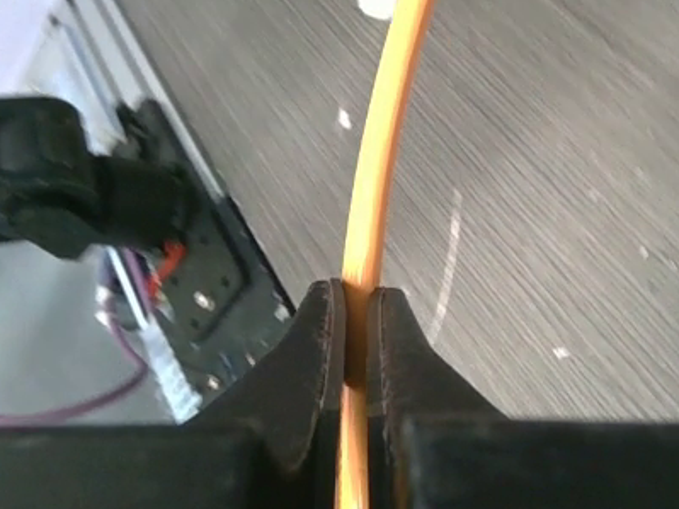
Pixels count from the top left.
Operator: What distance separates the spot at (189, 148) from the camera (m)? Round it. Number only.
Robot: 0.53
Operator: Could you tell me how far apart the spot at (39, 165) and the spot at (189, 148) really are (m)? Round it. Number only.
Robot: 0.13
Operator: What's the camera depth reading for the spot at (550, 414) (m)? Round it. Number only.
Robot: 0.33
